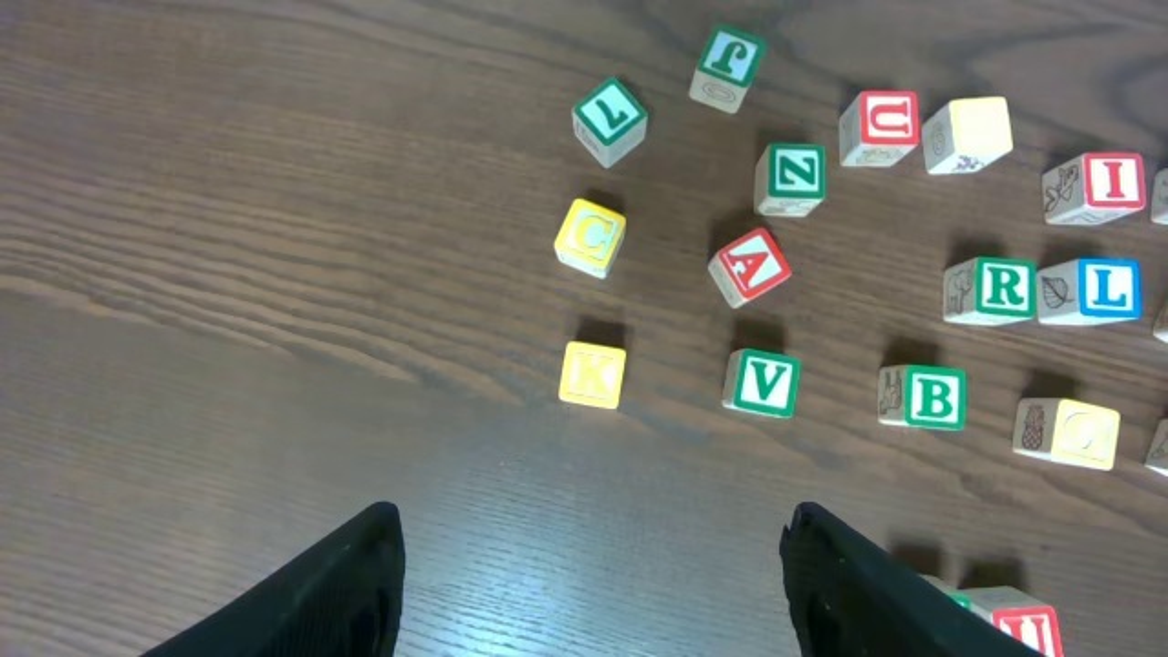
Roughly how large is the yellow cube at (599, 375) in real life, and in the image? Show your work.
Physical size ≈ 3.0 cm
Opposite edges: (562, 370), (622, 379)
Size in the image = sqrt((622 - 562)^2 + (379 - 370)^2) = 61 px
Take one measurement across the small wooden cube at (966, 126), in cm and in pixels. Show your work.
Physical size ≈ 3.9 cm
Opposite edges: (964, 99), (970, 171)
Size in the image = sqrt((970 - 964)^2 + (171 - 99)^2) = 72 px
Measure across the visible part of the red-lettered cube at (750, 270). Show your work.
Physical size ≈ 2.9 cm
Opposite edges: (734, 243), (763, 292)
Size in the image = sqrt((763 - 734)^2 + (292 - 243)^2) = 57 px
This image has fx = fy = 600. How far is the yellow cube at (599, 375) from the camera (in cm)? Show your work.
Distance = focal length * physical size / size in the image = 600 * 3.0 / 61 = 29.5 cm
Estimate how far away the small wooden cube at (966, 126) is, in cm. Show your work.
Distance = focal length * physical size / size in the image = 600 * 3.9 / 72 = 32.5 cm
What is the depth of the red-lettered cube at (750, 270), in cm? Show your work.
Distance = focal length * physical size / size in the image = 600 * 2.9 / 57 = 30.5 cm
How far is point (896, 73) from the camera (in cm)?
34.4
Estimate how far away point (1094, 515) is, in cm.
31.2
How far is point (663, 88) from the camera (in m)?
0.348
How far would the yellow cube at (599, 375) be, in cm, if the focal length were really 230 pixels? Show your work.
Distance = focal length * physical size / size in the image = 230 * 3.0 / 61 = 11.3 cm
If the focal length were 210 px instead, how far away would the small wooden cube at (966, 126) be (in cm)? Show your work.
Distance = focal length * physical size / size in the image = 210 * 3.9 / 72 = 11.4 cm
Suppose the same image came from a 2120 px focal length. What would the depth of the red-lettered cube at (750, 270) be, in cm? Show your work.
Distance = focal length * physical size / size in the image = 2120 * 2.9 / 57 = 107.9 cm
